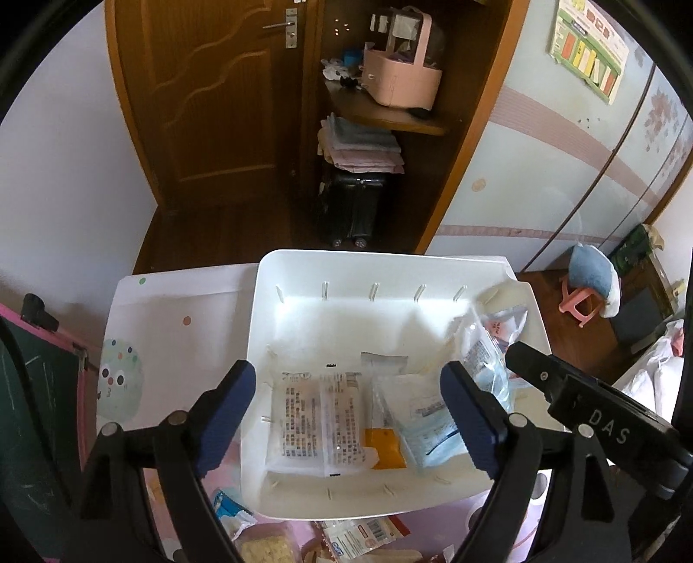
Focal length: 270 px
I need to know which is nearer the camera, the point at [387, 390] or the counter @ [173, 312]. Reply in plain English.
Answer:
Depth-wise, of the point at [387, 390] and the counter @ [173, 312], the nearer is the point at [387, 390].
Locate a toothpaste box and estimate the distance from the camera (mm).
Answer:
This photo doesn't show any toothpaste box.
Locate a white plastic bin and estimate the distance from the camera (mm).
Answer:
[303, 277], 298 mm
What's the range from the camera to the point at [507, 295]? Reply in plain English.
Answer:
The point at [507, 295] has a depth from the camera of 310 mm.
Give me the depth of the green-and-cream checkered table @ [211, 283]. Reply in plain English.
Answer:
I don't see a green-and-cream checkered table.
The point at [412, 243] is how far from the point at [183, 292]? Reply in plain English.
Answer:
The straight-line distance between the point at [183, 292] and the point at [412, 243] is 806 mm.
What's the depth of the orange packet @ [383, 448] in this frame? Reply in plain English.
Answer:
In this image, the depth of the orange packet @ [383, 448] is roughly 232 mm.
